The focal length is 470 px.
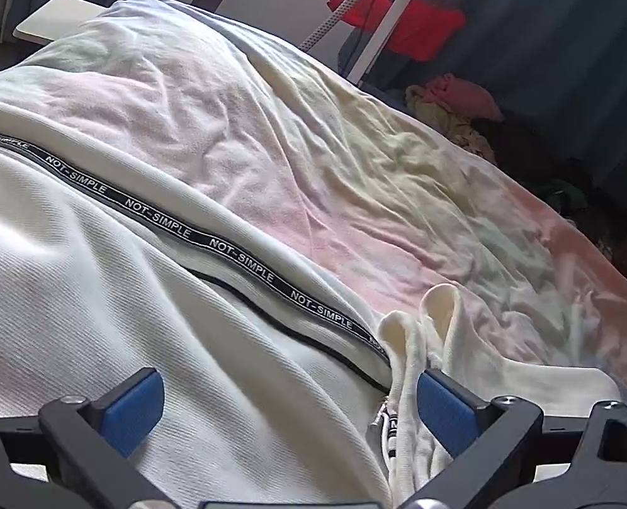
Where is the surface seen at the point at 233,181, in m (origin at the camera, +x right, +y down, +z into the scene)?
(-0.061, -0.057, 0.357)

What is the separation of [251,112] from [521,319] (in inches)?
14.59

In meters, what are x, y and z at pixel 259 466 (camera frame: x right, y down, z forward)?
(-0.022, 0.090, 0.185)

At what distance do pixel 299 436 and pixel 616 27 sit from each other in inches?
72.91

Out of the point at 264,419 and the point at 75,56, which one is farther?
the point at 75,56

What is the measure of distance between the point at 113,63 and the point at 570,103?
170.3 centimetres

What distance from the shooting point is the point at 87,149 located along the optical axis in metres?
0.253

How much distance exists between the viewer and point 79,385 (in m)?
0.148

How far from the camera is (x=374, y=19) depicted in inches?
46.21

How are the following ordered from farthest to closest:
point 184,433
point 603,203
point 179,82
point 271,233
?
point 603,203
point 179,82
point 271,233
point 184,433

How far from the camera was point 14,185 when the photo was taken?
18.9 cm

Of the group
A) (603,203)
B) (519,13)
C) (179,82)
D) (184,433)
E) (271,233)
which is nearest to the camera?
(184,433)

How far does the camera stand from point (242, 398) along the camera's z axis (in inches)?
7.99

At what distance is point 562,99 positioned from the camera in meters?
1.548

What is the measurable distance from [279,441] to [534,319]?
16.53 inches

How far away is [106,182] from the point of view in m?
0.255

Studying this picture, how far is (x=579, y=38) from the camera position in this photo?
1403 mm

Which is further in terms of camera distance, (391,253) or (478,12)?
(478,12)

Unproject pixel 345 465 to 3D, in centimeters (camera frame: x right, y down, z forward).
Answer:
(1.6, 10.1, 21.0)

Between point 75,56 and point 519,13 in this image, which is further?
point 519,13

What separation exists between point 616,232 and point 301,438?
2.045 m

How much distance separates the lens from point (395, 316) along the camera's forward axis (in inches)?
11.81

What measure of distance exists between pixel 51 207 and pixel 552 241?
682mm
